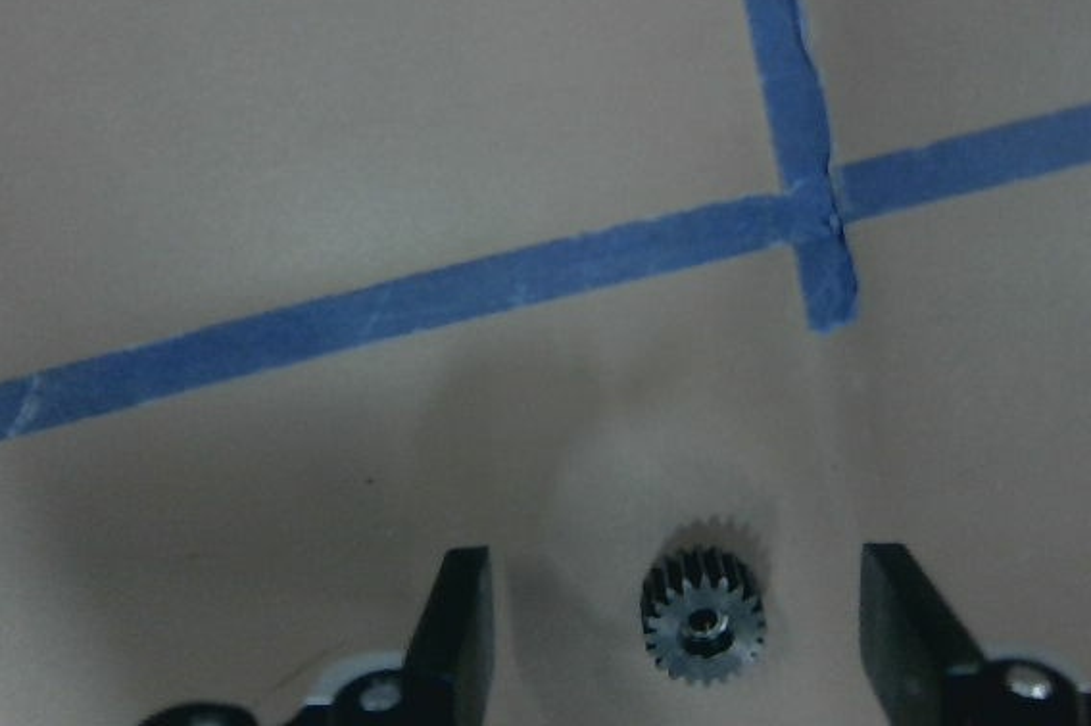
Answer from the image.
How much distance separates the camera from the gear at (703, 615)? ~0.161 m.
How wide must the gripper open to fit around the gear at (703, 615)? ~0.022 m.
